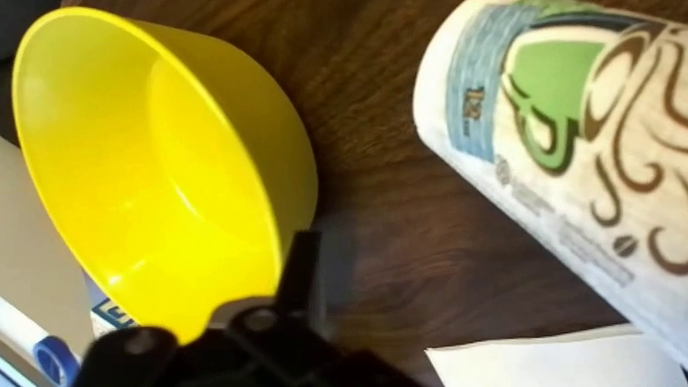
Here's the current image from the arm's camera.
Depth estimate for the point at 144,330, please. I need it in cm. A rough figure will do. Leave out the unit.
11
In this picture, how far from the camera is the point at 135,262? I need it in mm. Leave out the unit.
383
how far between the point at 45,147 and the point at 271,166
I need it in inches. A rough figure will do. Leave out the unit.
6
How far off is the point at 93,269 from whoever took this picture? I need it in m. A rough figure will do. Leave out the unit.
0.38
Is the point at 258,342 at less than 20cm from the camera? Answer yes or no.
yes
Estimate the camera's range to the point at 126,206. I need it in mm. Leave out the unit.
390
